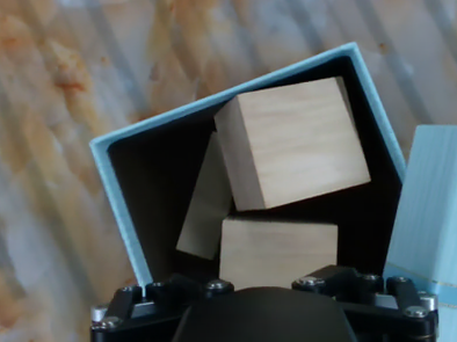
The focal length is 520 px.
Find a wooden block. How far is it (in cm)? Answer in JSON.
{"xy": [294, 158], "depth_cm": 26.6}
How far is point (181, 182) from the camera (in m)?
0.323
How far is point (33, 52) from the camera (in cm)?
34.3
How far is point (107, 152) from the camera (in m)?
0.276
